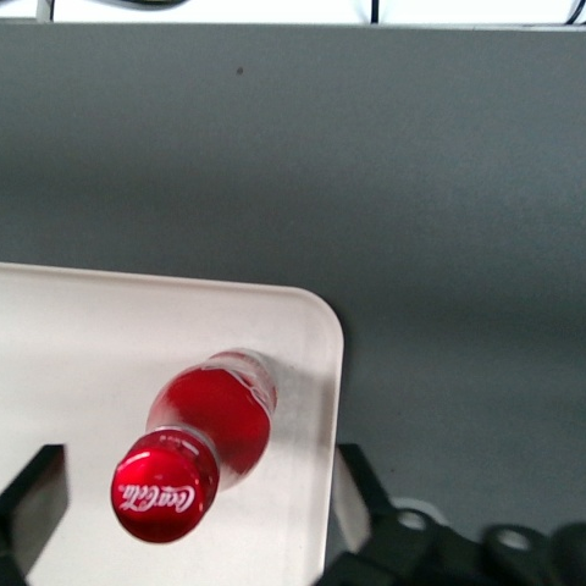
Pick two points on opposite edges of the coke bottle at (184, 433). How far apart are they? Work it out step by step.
Real span ~ 4.6 cm
Opposite edges: (153, 403), (235, 484)
Span in the image = sqrt((235 - 153)**2 + (484 - 403)**2) = 115 px
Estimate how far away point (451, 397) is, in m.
0.295
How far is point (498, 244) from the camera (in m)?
0.296
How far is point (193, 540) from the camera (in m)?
0.307
